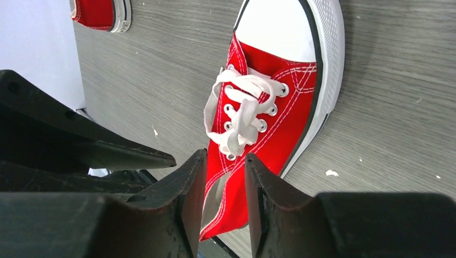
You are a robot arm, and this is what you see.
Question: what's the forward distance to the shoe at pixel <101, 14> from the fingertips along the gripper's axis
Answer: 23.0 cm

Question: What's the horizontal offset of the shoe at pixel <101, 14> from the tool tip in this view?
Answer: Left by 16.7 cm

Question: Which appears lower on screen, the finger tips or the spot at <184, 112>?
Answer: The finger tips

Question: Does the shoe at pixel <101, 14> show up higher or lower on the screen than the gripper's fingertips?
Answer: Higher

